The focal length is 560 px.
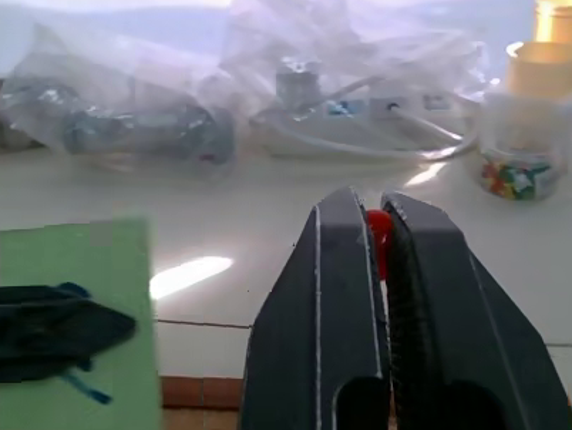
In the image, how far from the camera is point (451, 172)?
47.1 cm

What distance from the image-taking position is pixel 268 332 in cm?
6.8

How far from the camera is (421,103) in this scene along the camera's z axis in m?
0.470

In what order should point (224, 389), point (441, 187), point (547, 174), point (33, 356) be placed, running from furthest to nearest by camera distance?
1. point (441, 187)
2. point (547, 174)
3. point (224, 389)
4. point (33, 356)

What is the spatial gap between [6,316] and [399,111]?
378mm

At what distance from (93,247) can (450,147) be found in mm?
367

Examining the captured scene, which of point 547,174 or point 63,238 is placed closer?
point 63,238

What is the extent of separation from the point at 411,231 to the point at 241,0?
48.1 cm

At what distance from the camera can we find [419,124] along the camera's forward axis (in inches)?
18.74

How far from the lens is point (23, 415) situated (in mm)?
160

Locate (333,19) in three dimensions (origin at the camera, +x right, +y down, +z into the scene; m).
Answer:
(0.043, -0.174, 0.486)

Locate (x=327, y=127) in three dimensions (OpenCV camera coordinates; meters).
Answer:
(0.037, -0.078, 0.492)

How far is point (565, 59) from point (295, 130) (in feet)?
0.771

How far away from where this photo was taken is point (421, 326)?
6.6 centimetres

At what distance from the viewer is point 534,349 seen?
2.54 inches

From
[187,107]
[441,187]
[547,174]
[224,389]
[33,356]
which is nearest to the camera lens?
[33,356]

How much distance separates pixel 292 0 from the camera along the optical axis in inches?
19.71

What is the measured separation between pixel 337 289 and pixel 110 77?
0.532 metres

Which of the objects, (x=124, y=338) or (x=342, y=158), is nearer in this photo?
(x=124, y=338)

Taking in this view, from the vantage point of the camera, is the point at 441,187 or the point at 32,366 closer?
the point at 32,366

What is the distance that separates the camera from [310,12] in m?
0.493

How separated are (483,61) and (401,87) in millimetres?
72

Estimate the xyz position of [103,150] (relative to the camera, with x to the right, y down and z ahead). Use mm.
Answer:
(-172, -61, 523)
